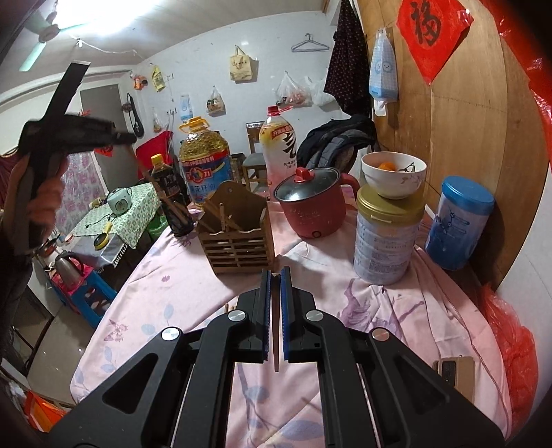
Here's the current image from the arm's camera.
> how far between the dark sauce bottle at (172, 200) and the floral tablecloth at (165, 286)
roughly 10.3 in
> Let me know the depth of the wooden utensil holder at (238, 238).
roughly 16.5 in
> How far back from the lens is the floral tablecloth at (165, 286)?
roughly 18.0 in
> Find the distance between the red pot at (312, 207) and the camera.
roughly 18.1 in
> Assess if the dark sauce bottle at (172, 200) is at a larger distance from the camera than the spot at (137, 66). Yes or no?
no
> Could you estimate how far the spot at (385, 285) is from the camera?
roughly 14.8 in
